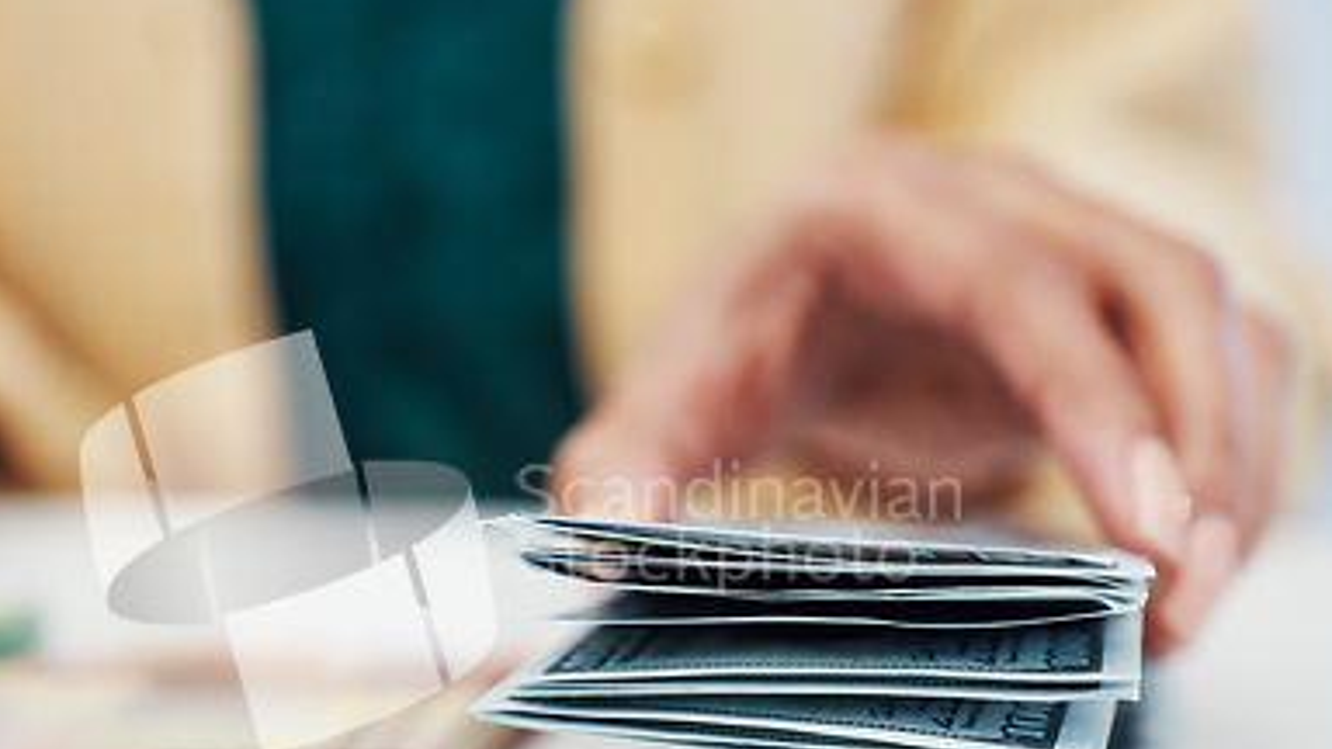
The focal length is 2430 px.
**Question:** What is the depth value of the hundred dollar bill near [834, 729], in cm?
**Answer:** ~25.1 cm

